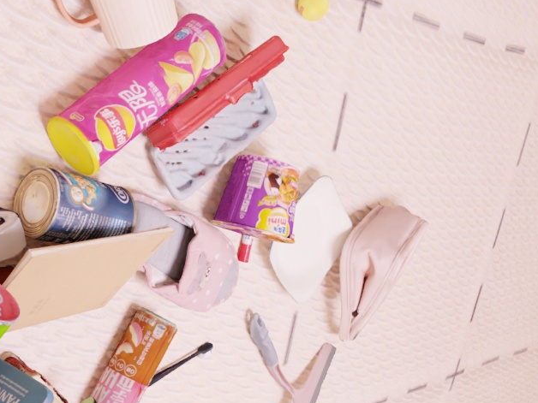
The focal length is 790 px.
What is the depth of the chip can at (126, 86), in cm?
84.0
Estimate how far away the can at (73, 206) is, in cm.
82.5
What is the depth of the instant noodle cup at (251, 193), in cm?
102.0
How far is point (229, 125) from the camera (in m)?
0.886
